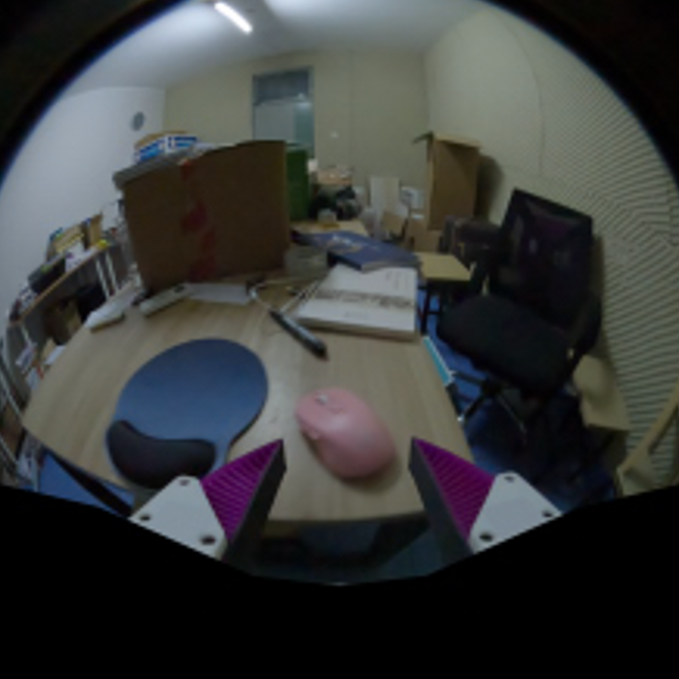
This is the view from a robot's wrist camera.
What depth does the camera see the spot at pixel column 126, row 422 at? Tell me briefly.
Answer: 242 millimetres from the camera.
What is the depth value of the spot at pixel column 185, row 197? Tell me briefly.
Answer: 472 millimetres.
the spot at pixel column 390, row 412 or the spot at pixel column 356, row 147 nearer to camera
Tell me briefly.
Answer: The spot at pixel column 390, row 412 is nearer.
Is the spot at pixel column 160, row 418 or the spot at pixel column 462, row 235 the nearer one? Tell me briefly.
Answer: It's the spot at pixel column 160, row 418.
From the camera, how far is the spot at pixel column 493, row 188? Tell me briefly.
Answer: Its depth is about 1617 millimetres.
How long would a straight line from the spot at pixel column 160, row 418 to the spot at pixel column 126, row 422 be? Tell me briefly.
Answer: approx 54 millimetres
